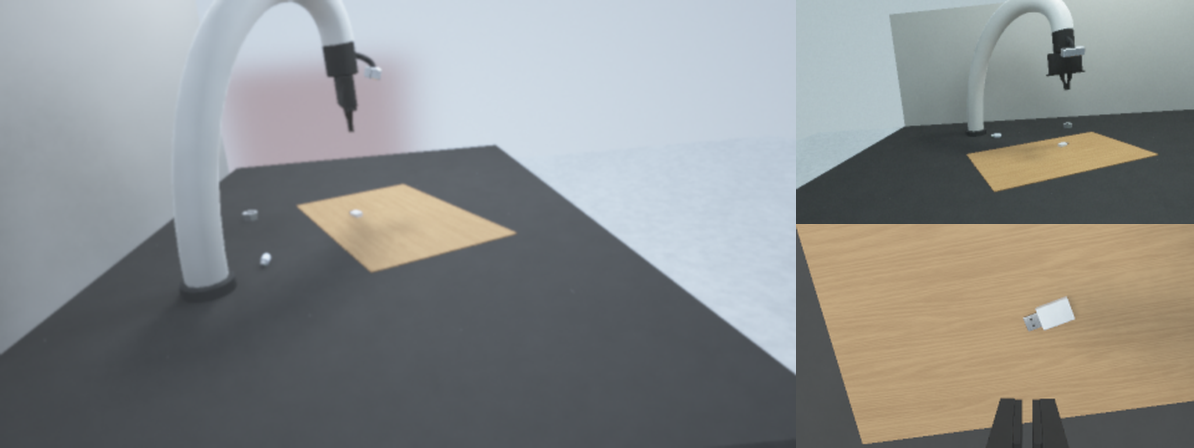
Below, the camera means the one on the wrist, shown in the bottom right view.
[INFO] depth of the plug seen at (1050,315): 29.4 cm
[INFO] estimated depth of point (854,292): 31.7 cm
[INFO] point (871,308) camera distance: 31.9 cm
